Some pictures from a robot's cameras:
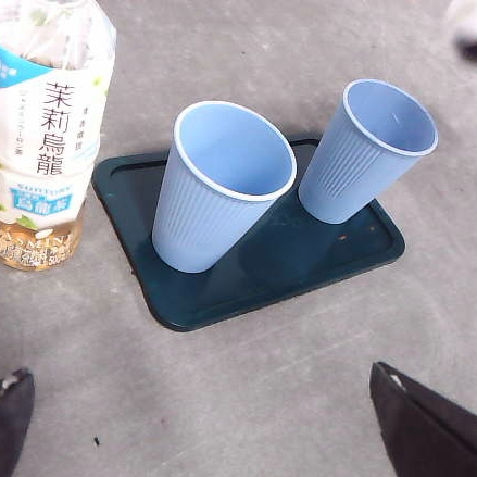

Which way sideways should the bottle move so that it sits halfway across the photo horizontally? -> right
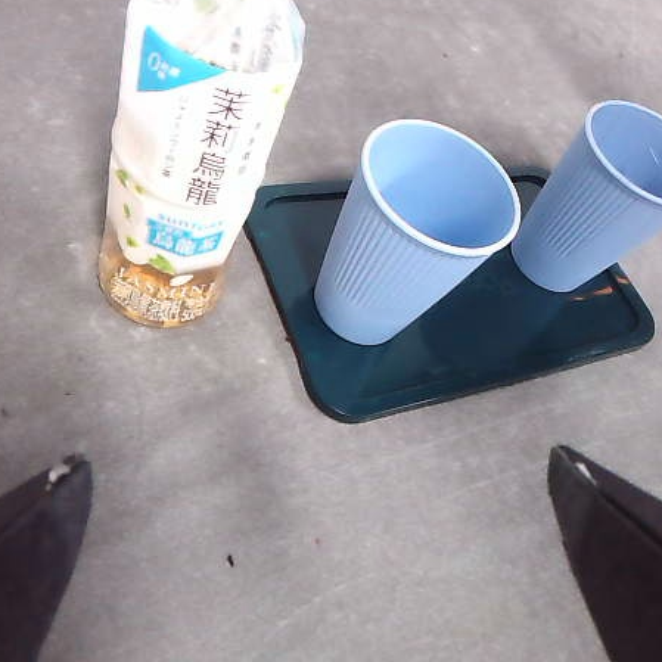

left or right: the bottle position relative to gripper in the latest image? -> left
